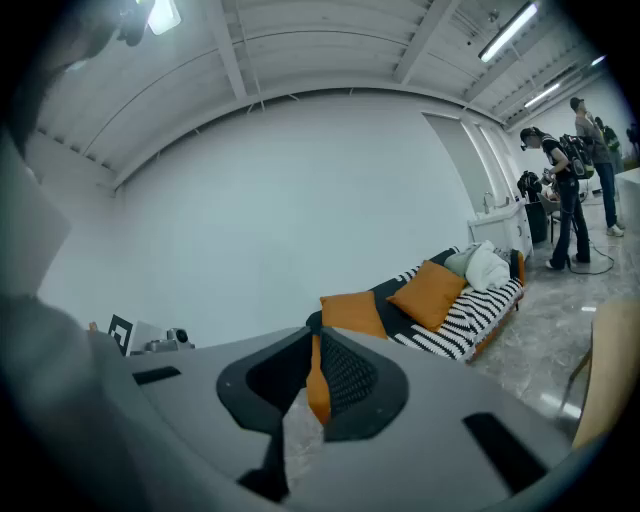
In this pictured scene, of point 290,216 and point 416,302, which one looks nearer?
point 416,302

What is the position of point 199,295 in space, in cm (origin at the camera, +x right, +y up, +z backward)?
(-101.3, -34.6, -104.8)

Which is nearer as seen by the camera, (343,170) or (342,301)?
(342,301)

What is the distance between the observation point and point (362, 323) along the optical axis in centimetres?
82.8

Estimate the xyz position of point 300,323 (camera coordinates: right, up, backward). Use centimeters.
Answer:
(-15.4, -53.7, -110.8)

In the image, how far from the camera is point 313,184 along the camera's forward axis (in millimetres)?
1181

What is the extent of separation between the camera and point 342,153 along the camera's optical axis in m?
1.222

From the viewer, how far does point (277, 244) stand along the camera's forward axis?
113.0 cm

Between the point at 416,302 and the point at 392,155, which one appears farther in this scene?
the point at 392,155

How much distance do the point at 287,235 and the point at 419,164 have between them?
1.539 m

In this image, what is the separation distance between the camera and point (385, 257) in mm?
1195

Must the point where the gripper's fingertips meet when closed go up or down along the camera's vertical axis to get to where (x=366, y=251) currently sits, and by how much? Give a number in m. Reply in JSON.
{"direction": "up", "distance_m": 0.076}

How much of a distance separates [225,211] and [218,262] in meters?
0.424

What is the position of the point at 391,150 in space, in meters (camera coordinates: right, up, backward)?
(0.721, 1.054, -1.272)

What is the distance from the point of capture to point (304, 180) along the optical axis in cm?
117.7

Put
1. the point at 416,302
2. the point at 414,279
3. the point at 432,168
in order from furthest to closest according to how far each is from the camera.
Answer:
the point at 432,168 → the point at 414,279 → the point at 416,302

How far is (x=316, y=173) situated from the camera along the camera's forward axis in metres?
1.189

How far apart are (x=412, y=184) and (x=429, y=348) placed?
1384mm

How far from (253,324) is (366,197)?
4.581ft

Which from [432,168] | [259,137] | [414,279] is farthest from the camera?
[432,168]

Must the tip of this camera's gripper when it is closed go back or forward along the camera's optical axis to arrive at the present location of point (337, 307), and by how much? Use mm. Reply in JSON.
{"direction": "forward", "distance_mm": 870}

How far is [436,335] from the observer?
686mm

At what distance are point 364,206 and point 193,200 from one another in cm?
152.4

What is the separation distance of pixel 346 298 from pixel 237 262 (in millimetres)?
873

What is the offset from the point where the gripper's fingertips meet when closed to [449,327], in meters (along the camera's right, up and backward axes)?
(0.773, -0.381, -0.576)

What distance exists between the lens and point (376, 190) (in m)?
1.225

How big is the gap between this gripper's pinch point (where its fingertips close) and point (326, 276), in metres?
1.047
